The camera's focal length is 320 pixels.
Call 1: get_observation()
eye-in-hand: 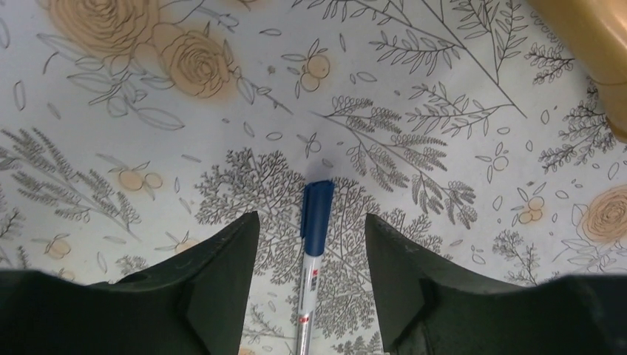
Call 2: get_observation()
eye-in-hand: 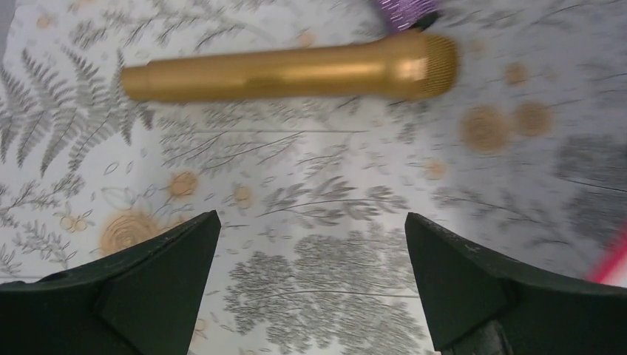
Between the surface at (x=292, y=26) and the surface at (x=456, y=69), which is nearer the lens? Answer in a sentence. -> The surface at (x=456, y=69) is nearer the lens.
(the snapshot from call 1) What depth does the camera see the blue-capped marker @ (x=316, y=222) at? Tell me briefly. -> Around 16.1 cm.
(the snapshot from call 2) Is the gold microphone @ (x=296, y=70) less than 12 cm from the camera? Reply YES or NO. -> NO
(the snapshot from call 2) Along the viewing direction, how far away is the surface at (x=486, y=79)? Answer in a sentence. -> It's 25.3 cm away.
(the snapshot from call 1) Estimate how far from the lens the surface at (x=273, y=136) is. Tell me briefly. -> Somewhere near 15.1 cm.
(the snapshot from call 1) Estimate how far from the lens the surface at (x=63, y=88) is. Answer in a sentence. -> That's 13.6 cm.
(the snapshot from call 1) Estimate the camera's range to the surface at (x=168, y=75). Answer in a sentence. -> Its depth is about 13.7 cm.
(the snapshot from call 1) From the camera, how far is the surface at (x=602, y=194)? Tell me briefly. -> Close to 17.6 cm.
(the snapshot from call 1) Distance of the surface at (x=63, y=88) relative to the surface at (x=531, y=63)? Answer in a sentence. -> It's about 20.8 cm.
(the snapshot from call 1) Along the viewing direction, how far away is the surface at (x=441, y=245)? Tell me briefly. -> Around 18.4 cm.
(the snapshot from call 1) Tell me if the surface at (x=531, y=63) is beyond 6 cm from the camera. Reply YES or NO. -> YES
